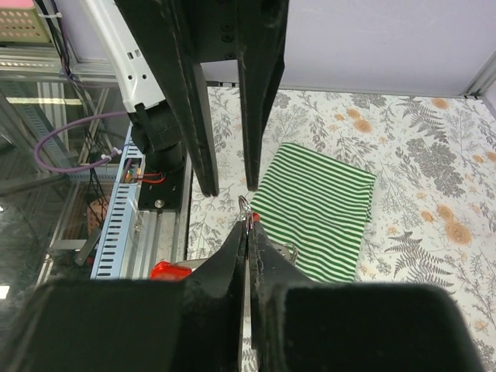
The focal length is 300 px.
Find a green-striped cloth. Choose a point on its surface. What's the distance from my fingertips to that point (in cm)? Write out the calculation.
Where the fingertips would meet: pixel (249, 227), depth: about 14.9 cm
Green-striped cloth: pixel (312, 199), depth: about 52.8 cm
Ahead = object depth - fingertip depth = 52.8 - 14.9 = 37.9 cm
Right of the fingertips: about 10.8 cm
Down from the fingertips: about -0.1 cm
Total distance = sqrt(ahead^2 + right^2 + down^2) = sqrt(37.9^2 + 10.8^2 + (-0.1)^2) = 39.4 cm
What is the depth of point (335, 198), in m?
0.530
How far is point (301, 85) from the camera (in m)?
0.793
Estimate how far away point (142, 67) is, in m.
0.400
